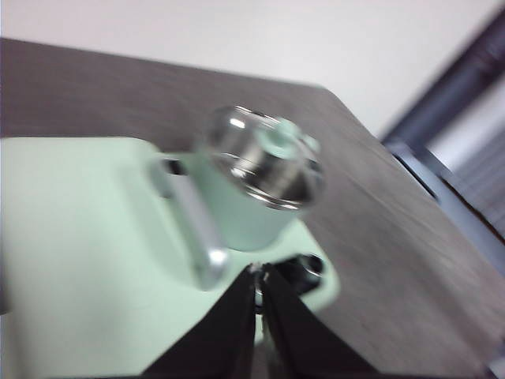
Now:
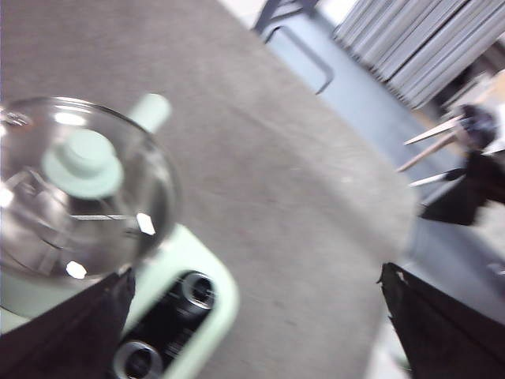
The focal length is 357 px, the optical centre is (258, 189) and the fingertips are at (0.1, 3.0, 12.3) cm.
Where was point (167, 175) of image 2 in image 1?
[318, 176]
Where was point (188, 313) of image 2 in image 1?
[300, 278]
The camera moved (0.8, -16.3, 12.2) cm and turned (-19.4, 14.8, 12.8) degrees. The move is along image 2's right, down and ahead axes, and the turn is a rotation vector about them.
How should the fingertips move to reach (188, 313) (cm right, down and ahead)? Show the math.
Match in image 1: (300, 278)
Lens distortion: small
Without the rotation = (300, 278) rotated by (19.4, -14.8, -12.8) degrees = (212, 155)
Shift in y = 155 − 313 = -158 px
Pixels from centre = 155 − 189 = -34 px
Depth = (focal length × move down − pixels from centre × move ahead) / shift = (357 × (-16.3) − (-34) × 12.2) / (-158) = (-5819.1 − (-414.8)) / (-158) = -5404.3 / (-158) = 34.2 cm
Right of the camera ≈ -6.7 cm
Down from the camera ≈ 11.7 cm
From the fingertips = (right, down, depth) − fingertips = (-6.7, 11.7, 34.2) − (0.1, 3.0, 12.3) = (-6.8, 8.7, 21.9) cm
Between the fingers? no
